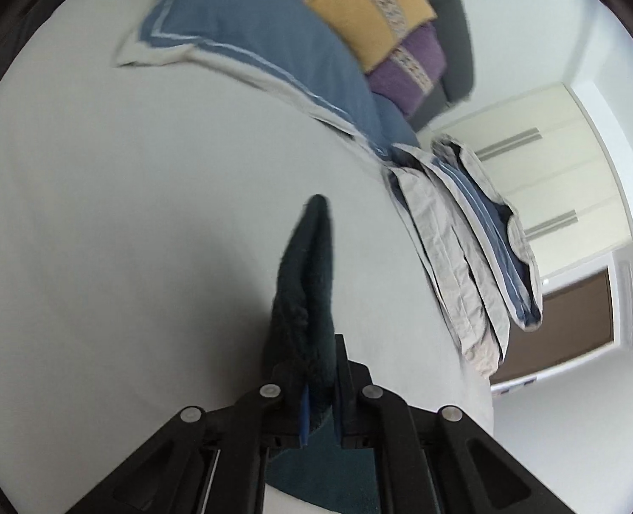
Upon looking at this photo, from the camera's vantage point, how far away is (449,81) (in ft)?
3.510

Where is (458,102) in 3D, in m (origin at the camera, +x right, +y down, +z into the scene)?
(0.903, -1.014, 1.304)

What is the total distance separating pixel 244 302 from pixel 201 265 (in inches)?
1.84

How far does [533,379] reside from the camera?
2.007 m

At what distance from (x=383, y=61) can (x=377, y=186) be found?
545mm

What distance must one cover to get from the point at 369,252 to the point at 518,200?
2119 mm

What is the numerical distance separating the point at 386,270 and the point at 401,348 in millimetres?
140

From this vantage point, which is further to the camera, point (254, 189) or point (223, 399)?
point (254, 189)

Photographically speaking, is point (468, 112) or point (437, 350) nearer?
point (437, 350)

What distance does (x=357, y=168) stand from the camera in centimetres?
56.0

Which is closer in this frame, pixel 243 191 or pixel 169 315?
pixel 169 315

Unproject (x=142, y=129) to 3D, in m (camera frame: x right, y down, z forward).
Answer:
(-0.153, -0.116, 0.176)

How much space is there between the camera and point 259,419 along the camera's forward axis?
64mm

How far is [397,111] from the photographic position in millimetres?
887

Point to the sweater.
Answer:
(307, 285)

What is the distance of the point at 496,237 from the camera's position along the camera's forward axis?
2.317ft

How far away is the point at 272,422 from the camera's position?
68 mm

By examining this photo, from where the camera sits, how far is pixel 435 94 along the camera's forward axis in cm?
113.4
